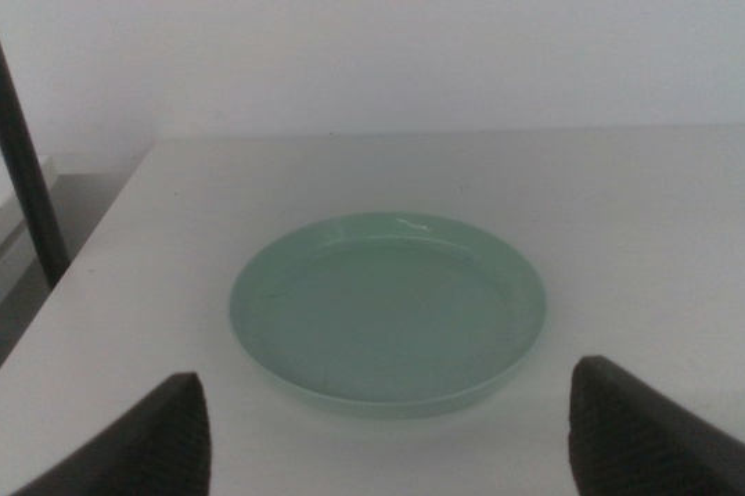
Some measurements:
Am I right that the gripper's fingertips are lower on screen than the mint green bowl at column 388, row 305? yes
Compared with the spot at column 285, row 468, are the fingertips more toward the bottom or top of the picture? top
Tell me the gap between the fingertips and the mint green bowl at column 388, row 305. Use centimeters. 27
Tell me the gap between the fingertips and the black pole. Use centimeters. 38
